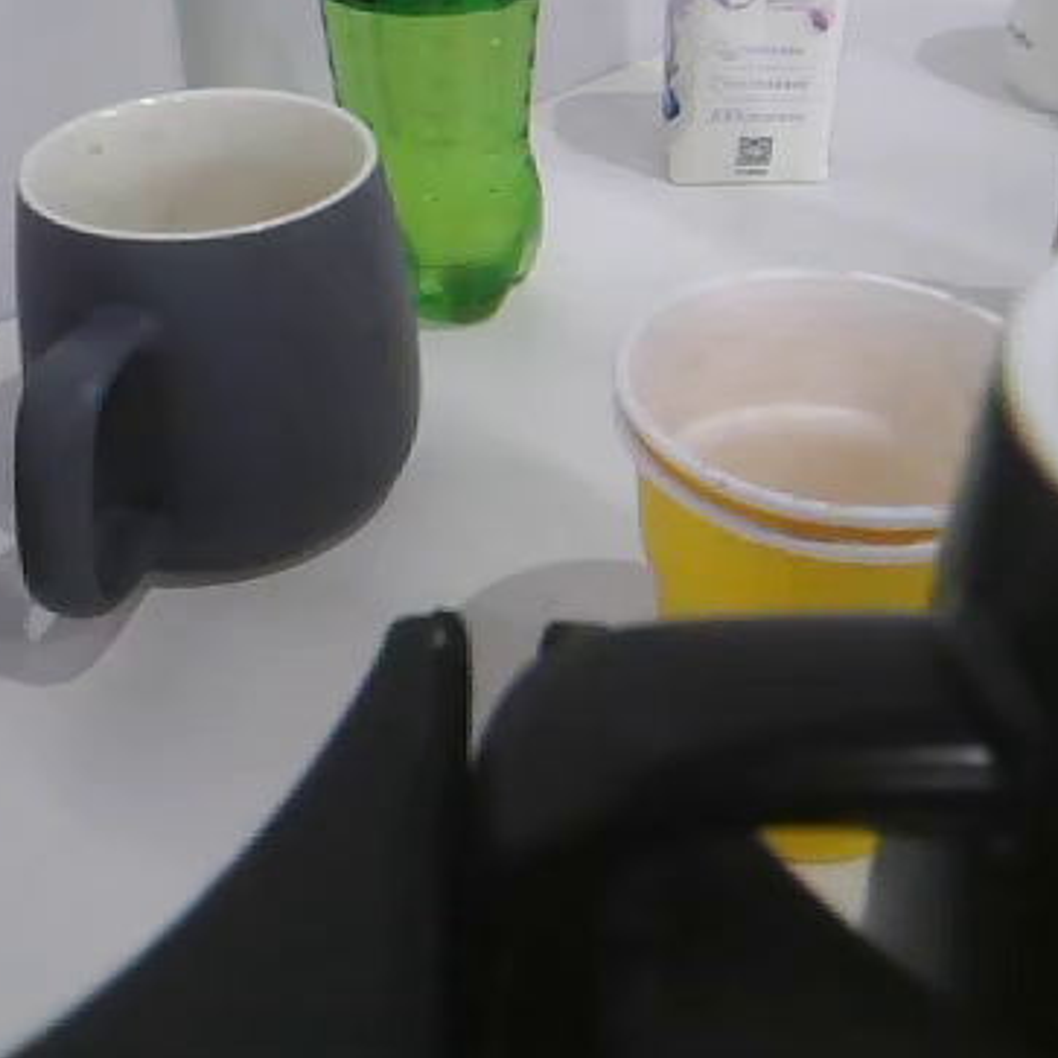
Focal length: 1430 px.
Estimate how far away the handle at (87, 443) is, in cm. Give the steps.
Real size ~ 5.8 cm
Edges: (87, 316), (87, 616)
Apparent size = 616 - 316 = 300 px
Distance from the camera = focal length * real size / apparent size = 1430 * 5.8 / 300 = 27.6 cm
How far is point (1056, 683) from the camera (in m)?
0.08
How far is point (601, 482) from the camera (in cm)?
35.1
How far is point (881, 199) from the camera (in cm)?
48.5
